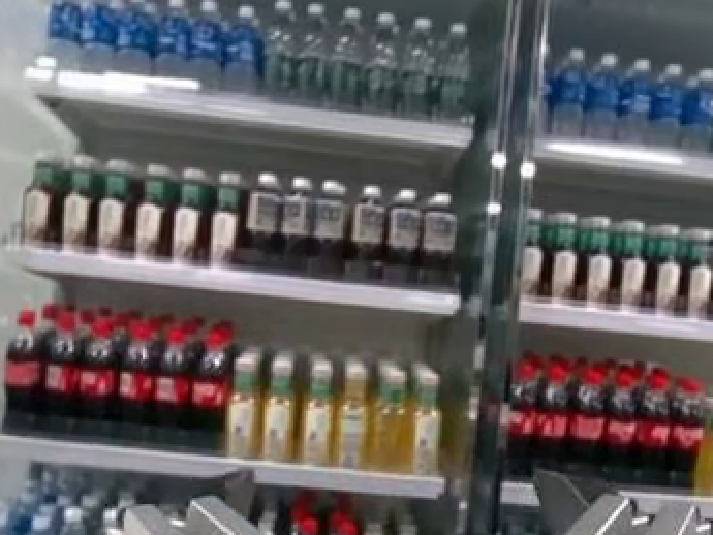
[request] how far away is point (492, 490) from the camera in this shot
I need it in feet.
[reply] 4.1
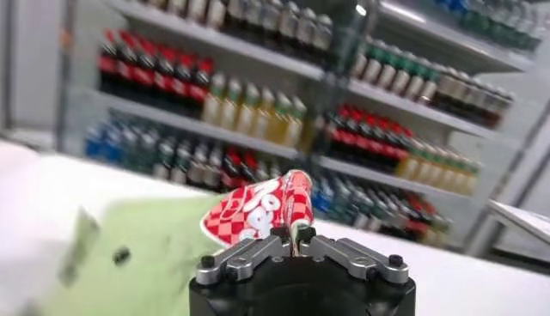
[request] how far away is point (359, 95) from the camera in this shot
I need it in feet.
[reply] 5.0
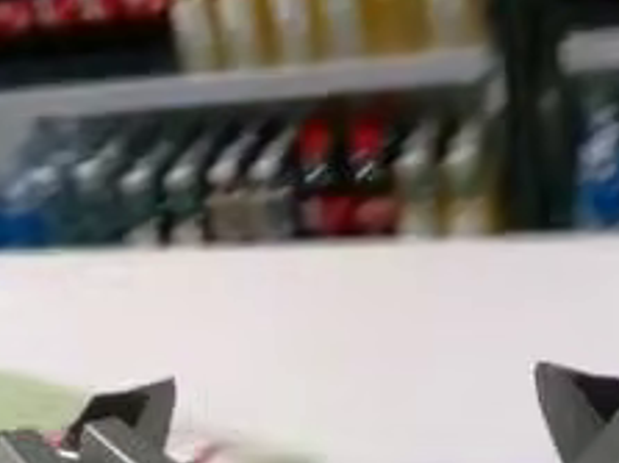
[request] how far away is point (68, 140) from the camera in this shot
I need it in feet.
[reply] 5.5
